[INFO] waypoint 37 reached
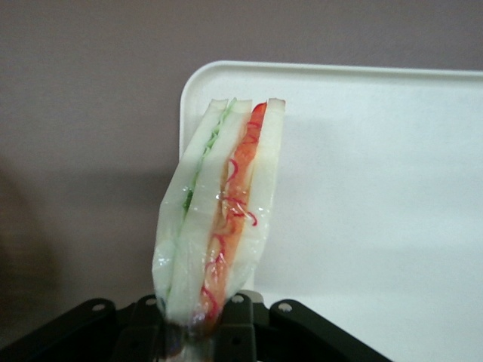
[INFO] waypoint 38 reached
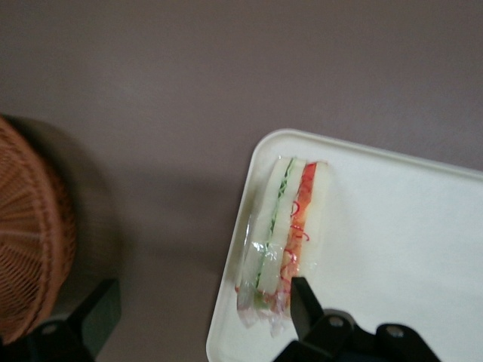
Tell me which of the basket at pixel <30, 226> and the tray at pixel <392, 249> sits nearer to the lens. The tray.
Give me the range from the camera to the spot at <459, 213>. 26.0 cm.
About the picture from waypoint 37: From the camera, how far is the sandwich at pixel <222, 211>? 11.6 cm.
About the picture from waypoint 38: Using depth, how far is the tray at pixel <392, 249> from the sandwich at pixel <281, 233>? 11.6 cm.
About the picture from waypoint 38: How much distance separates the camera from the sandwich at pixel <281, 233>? 23.9 cm.
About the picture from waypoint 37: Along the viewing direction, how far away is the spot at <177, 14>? 22.9 cm.
